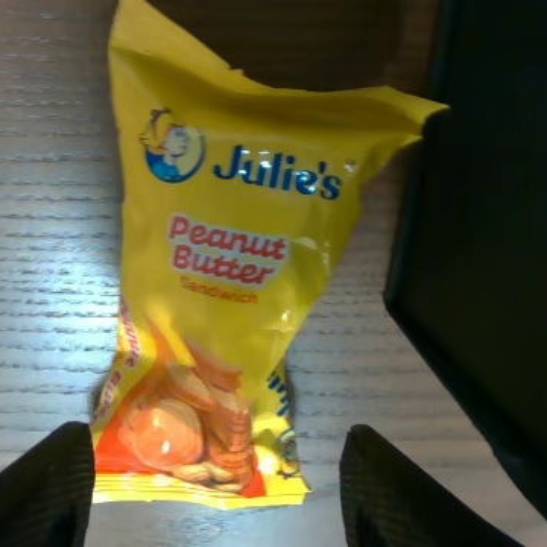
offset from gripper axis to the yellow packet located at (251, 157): 0.8 cm right, then 5.1 cm up
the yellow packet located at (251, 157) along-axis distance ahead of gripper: 2.1 cm
